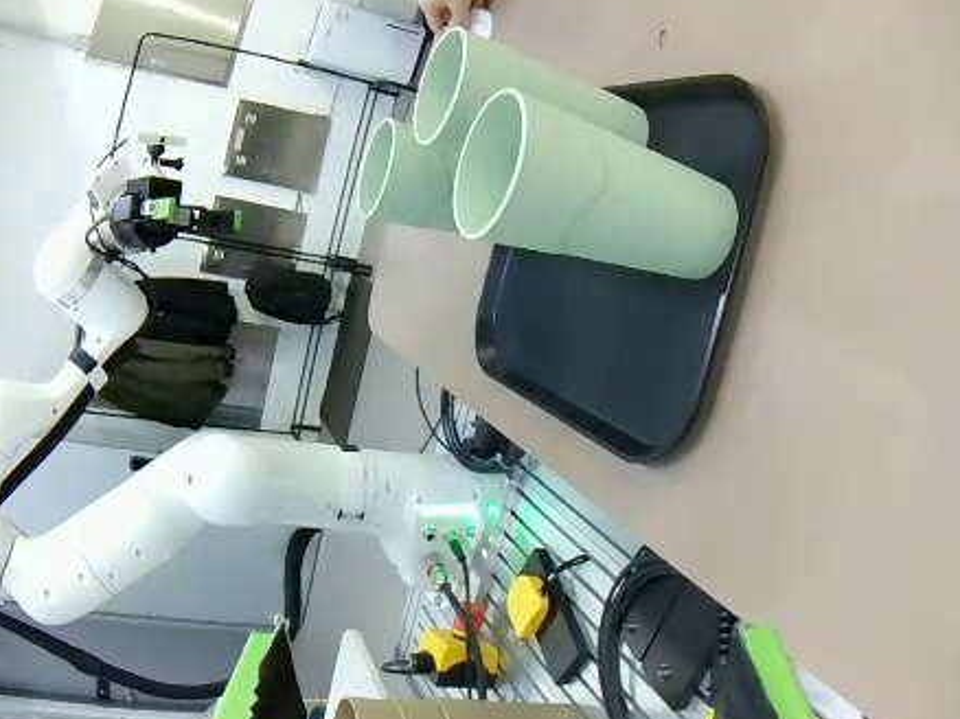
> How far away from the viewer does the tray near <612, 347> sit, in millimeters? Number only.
576
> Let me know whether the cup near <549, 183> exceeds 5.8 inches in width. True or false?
false
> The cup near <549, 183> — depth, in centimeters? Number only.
39.8
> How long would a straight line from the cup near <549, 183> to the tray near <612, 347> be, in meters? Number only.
0.200
